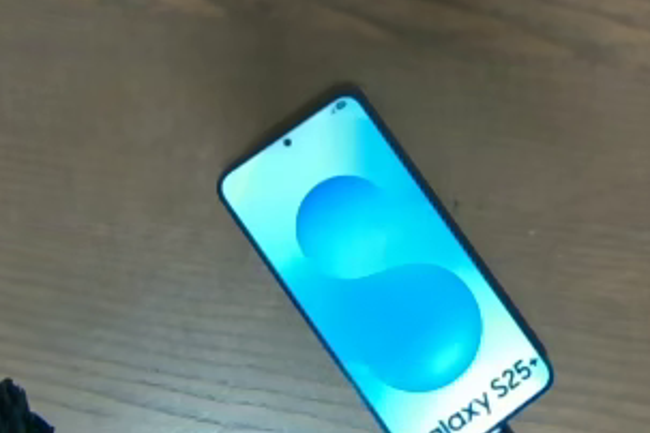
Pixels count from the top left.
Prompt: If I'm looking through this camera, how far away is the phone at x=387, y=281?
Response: Roughly 29.9 centimetres.

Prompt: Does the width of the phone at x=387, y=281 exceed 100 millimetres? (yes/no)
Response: No.

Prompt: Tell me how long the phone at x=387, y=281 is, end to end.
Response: Roughly 16.1 centimetres.

